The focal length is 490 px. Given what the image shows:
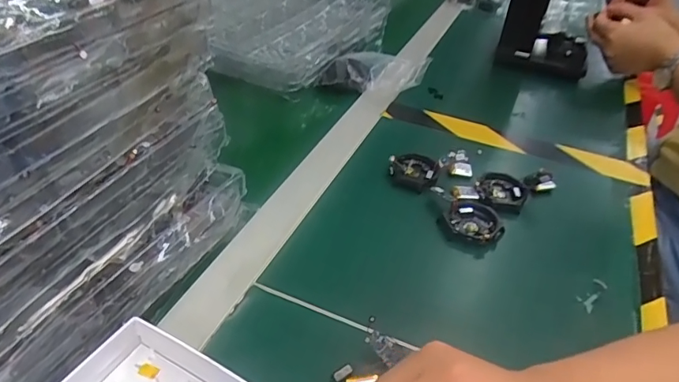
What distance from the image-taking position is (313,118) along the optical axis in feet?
2.21

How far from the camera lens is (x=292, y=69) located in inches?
23.86

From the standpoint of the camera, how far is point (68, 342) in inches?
11.78

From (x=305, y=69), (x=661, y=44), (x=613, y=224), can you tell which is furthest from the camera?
(x=661, y=44)

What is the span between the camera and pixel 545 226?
19.50 inches

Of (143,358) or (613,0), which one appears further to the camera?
(613,0)

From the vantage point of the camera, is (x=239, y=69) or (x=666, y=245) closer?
(x=239, y=69)

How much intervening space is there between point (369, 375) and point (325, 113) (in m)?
0.42

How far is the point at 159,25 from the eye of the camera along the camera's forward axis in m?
0.29

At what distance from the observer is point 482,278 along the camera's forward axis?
20.41 inches

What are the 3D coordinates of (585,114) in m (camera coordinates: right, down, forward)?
(0.335, -0.105, 0.670)

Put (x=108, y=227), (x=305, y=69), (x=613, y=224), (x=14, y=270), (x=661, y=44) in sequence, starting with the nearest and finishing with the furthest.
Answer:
1. (x=14, y=270)
2. (x=108, y=227)
3. (x=613, y=224)
4. (x=305, y=69)
5. (x=661, y=44)

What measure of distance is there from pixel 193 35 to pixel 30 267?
17.1 centimetres

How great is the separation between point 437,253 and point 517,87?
35.9cm

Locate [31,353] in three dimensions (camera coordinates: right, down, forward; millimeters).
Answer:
(-176, 93, 281)

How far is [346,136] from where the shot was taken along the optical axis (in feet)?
1.90

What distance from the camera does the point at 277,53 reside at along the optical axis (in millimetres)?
643

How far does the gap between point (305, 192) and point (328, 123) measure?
0.19 metres

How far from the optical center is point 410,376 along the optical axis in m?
0.20

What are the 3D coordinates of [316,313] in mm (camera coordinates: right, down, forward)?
(-17, 91, 363)

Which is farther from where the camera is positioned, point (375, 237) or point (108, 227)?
point (375, 237)

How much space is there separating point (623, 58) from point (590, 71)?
1.75 inches

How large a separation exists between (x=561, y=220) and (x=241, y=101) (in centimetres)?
38.9
